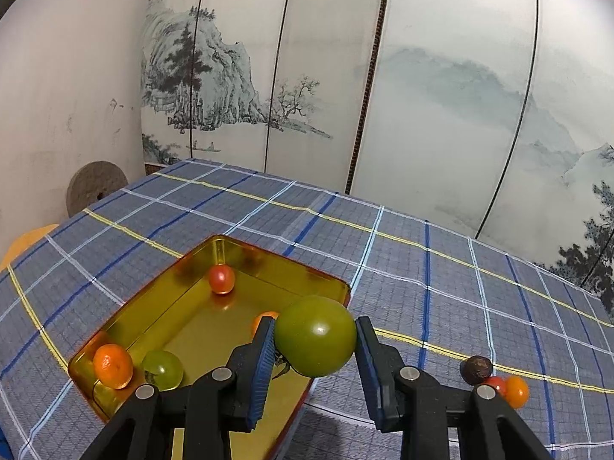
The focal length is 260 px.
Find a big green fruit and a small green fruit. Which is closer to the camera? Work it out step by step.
Big green fruit: pixel (315, 336), depth ~ 9.7 cm
Small green fruit: pixel (161, 368), depth ~ 17.4 cm
Compare the depths: 9.7 < 17.4
Answer: big green fruit
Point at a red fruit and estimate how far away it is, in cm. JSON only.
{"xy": [221, 278], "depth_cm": 27.8}
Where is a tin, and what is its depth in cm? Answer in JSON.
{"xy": [154, 309], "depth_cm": 23.4}
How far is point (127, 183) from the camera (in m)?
1.371
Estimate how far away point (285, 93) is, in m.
0.938
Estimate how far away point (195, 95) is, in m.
1.089
